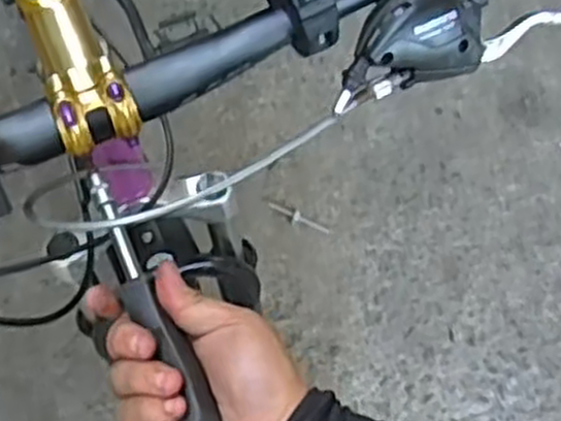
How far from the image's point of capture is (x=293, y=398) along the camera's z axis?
15.07 inches

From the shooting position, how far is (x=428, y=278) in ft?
4.537

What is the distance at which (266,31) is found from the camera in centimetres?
43.3

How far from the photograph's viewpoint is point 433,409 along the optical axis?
52.04 inches

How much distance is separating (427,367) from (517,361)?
14.7cm

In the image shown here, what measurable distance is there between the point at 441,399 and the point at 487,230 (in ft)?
0.965

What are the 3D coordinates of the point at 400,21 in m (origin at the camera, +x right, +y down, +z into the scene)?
(0.064, -0.102, 0.440)

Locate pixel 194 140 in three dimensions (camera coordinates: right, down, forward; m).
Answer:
(-0.147, -0.120, 1.400)

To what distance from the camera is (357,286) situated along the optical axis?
1.369 meters

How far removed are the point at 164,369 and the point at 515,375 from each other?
1.080 meters

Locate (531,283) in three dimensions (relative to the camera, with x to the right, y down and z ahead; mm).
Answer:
(416, 119, 1392)

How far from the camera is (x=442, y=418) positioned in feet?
4.321

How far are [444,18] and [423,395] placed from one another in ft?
3.207

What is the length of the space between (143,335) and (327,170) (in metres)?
1.060

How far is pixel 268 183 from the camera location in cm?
140.8

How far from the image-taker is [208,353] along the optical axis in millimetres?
398

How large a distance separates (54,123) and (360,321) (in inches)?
38.79

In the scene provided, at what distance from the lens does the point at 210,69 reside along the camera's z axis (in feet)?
1.431
